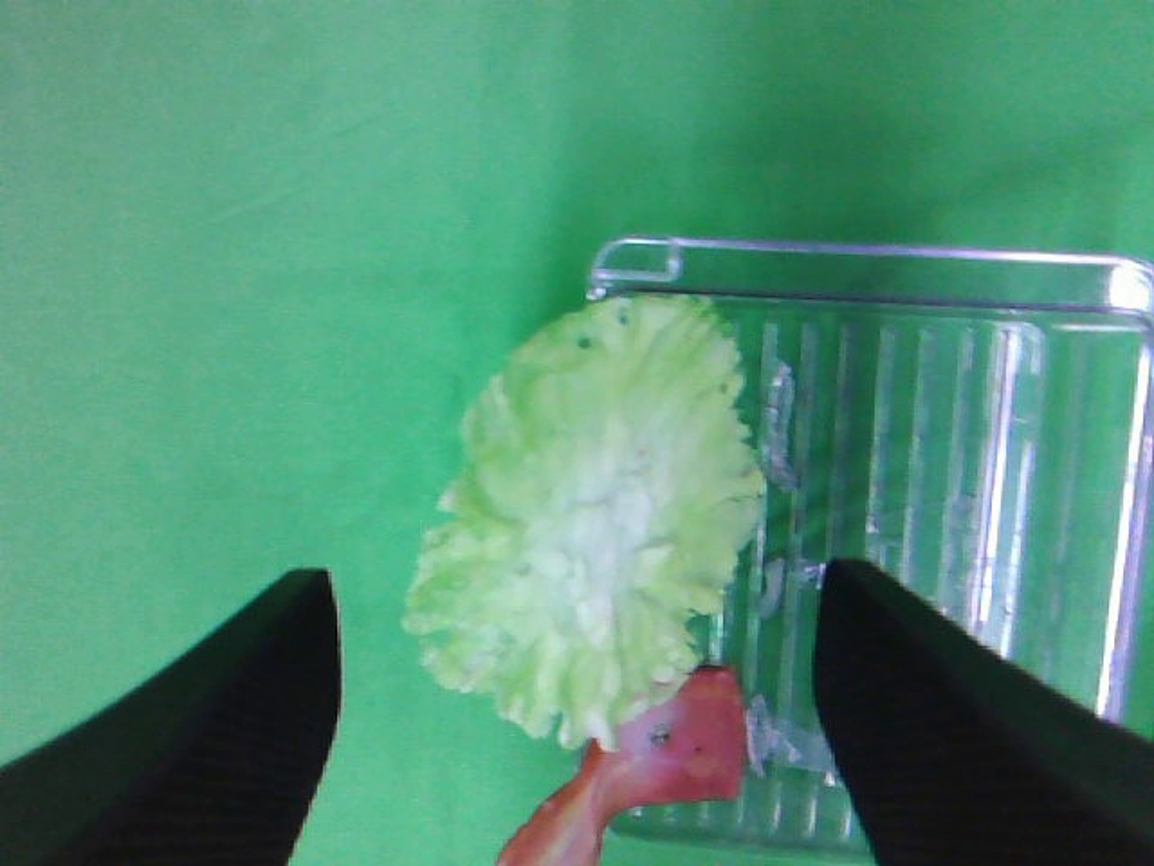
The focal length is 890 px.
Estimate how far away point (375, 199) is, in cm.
26.5
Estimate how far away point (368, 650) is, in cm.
28.8
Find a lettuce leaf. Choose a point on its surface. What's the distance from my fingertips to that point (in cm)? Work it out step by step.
Where the fingertips would meet: at (573, 627), depth ≈ 12.1 cm
Lettuce leaf: at (603, 504), depth ≈ 21.9 cm
Ahead = object depth - fingertip depth = 21.9 - 12.1 = 9.8 cm
Right of the fingertips ≈ 0.7 cm
Down from the fingertips ≈ -0.4 cm
Straight-line distance = √(ahead² + right² + down²) = √(9.8² + 0.7² + (-0.4)²) = 9.8 cm
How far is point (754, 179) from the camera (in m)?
0.255
